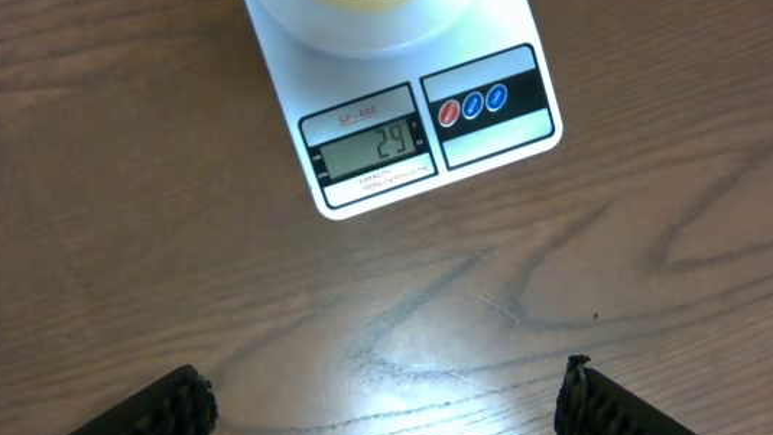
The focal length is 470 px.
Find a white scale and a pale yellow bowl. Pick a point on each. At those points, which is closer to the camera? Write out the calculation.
White scale: at (419, 106), depth ≈ 26.7 cm
Pale yellow bowl: at (385, 0), depth ≈ 20.8 cm
Comparison: 20.8 < 26.7
Answer: pale yellow bowl
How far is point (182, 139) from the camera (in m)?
0.287
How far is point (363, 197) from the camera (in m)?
0.272
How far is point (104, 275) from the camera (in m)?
0.289
